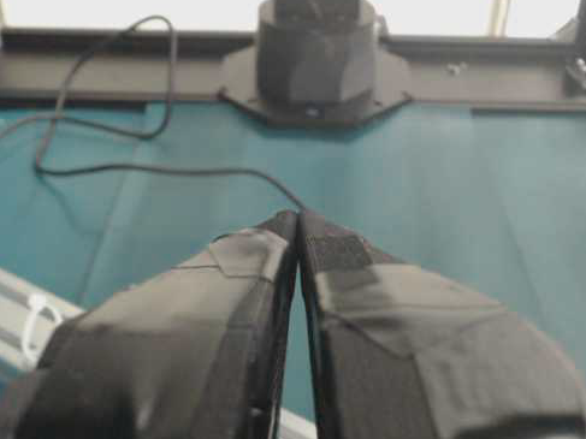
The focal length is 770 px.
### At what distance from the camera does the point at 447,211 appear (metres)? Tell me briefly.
From the lens, the point at 447,211 is about 0.661 m away.

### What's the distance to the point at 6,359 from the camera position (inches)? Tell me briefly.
The distance from the camera to the point at 6,359 is 19.0 in.

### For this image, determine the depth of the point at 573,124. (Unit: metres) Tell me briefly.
The point at 573,124 appears at a camera distance of 0.801 m.

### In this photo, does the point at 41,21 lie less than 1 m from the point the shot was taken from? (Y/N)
N

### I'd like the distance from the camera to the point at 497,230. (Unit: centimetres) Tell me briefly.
The camera sees the point at 497,230 at a depth of 64.2 cm.

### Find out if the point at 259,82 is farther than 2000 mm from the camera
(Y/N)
N

